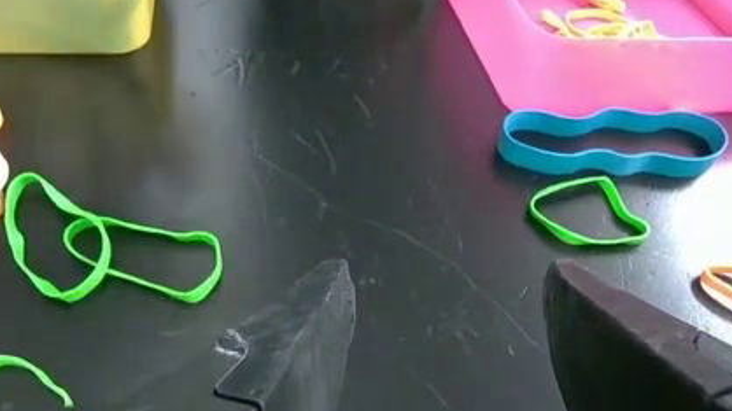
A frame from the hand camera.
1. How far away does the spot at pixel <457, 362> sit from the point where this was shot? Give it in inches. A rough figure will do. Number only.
10
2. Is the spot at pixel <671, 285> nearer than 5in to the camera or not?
no
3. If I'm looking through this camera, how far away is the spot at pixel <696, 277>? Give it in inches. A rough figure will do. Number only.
11
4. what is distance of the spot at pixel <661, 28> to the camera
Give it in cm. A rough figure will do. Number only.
46
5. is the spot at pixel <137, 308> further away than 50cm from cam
no
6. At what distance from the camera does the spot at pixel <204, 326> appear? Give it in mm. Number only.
245
